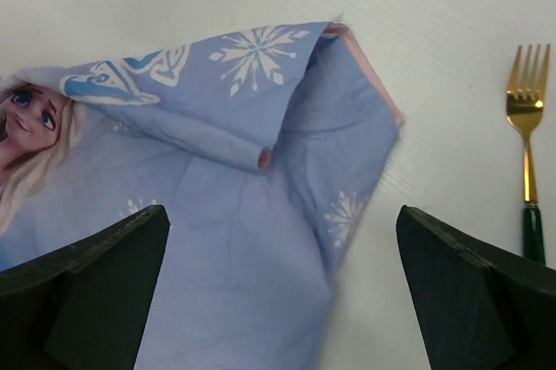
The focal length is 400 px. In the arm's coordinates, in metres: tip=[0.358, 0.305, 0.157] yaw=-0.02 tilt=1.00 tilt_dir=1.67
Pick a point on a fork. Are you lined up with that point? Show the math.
Fork: pixel (528, 85)
Spot straight below the gripper: (320, 211)
Offset right in the image ~ 0.146 m
Offset up in the image ~ 0.085 m
Image right, in the arm's axes = (cos(yaw), sin(yaw)) = (cos(-0.02), sin(-0.02)) = (1.000, -0.020)
Image up, in the arm's axes = (-sin(yaw), cos(yaw)) = (0.020, 1.000)
Move = offset right * image right + offset up * image up = 0.146 * (1.000, -0.020) + 0.085 * (0.020, 1.000) = (0.148, 0.082) m
New position = tip + move = (0.358, 0.305) + (0.148, 0.082) = (0.506, 0.387) m
Distance to move = sqrt(0.148**2 + 0.082**2) = 0.169 m
Lined up (within 0.02 m)? 0.169 >= 0.02, so no
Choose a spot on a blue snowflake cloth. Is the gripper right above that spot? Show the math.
Blue snowflake cloth: pixel (185, 119)
Spot straight below the gripper: (320, 211)
Offset right in the image ~ -0.086 m
Offset up in the image ~ 0.064 m
Image right, in the arm's axes = (cos(yaw), sin(yaw)) = (cos(-0.02), sin(-0.02)) = (1.000, -0.020)
Image up, in the arm's axes = (-sin(yaw), cos(yaw)) = (0.020, 1.000)
Move = offset right * image right + offset up * image up = -0.086 * (1.000, -0.020) + 0.064 * (0.020, 1.000) = (-0.085, 0.066) m
New position = tip + move = (0.358, 0.305) + (-0.085, 0.066) = (0.273, 0.371) m
Distance to move = sqrt((-0.085)**2 + 0.066**2) = 0.108 m
Lined up (within 0.02 m)? 0.108 >= 0.02, so no
